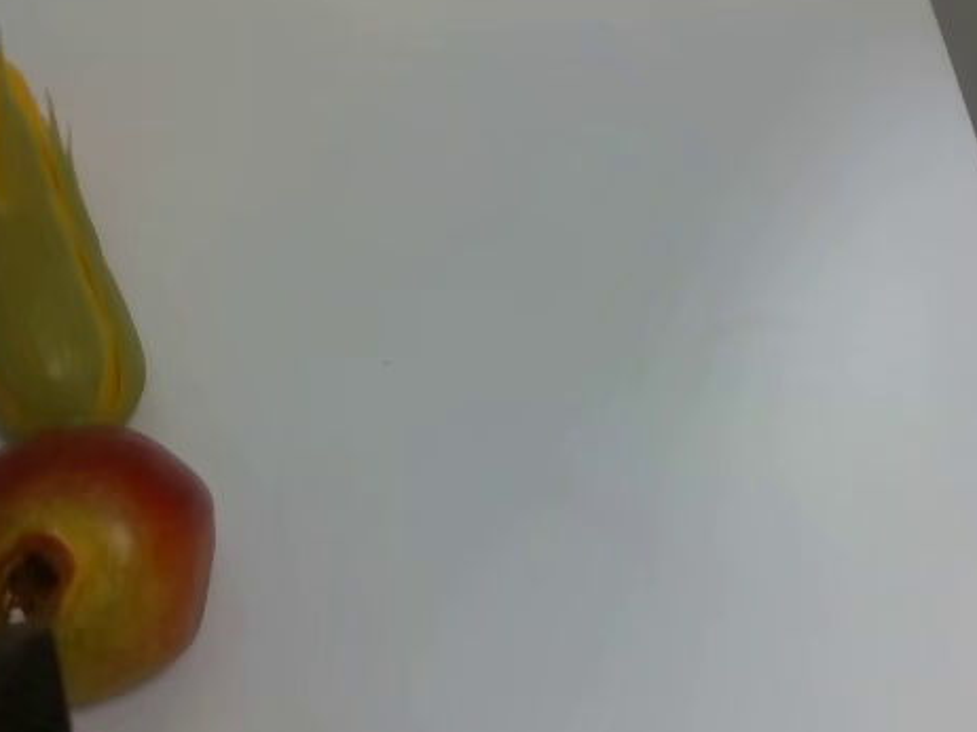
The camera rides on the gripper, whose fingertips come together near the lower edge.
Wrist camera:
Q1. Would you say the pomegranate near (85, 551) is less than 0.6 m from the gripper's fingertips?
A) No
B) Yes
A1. B) Yes

